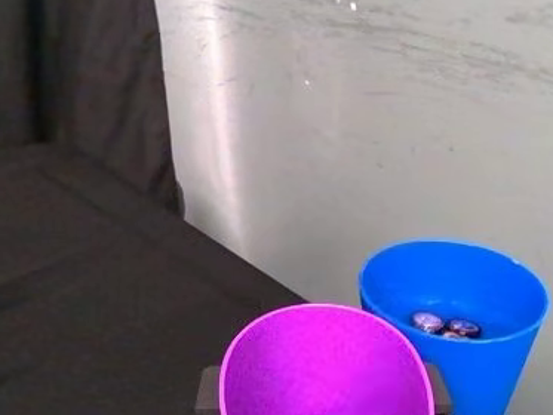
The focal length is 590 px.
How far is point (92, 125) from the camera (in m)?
0.875
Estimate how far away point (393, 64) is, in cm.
69.3
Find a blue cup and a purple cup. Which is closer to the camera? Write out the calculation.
Blue cup: at (454, 280), depth ≈ 23.2 cm
Purple cup: at (326, 399), depth ≈ 17.1 cm
Depths: 17.1 < 23.2
Answer: purple cup
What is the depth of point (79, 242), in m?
0.582
